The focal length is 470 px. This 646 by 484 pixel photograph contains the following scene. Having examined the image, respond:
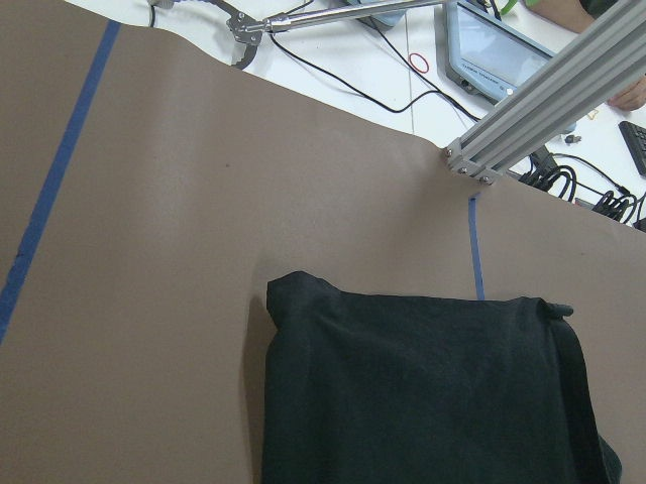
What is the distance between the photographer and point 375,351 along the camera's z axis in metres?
0.393

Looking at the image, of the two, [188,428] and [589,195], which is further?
[589,195]

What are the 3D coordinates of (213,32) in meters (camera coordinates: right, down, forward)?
(-0.144, -0.278, 0.614)

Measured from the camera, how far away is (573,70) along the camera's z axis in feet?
1.347

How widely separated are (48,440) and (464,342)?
34.1cm

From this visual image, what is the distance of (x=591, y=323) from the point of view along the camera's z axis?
21.67 inches

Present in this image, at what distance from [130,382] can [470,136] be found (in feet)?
1.347

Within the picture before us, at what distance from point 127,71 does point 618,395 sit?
23.57 inches

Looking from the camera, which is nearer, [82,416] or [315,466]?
[82,416]

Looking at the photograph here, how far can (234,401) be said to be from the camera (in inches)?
13.06

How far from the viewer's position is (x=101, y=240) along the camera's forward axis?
335mm

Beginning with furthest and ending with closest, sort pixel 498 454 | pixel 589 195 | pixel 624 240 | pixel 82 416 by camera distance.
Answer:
pixel 589 195, pixel 624 240, pixel 498 454, pixel 82 416

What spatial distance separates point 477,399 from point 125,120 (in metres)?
0.388

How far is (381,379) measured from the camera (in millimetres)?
385

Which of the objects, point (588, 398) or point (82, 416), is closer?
point (82, 416)

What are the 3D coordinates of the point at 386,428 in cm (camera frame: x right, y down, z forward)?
(4.9, 14.4, 36.9)

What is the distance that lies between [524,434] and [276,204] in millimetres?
310

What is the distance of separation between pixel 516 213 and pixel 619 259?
18.6cm

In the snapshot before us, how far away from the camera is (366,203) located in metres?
0.466

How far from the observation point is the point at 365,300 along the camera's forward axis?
0.414m

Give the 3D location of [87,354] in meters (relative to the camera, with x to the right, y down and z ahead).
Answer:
(-0.151, 0.070, 0.300)

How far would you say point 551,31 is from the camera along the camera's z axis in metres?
1.098

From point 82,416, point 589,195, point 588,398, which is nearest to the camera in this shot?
point 82,416
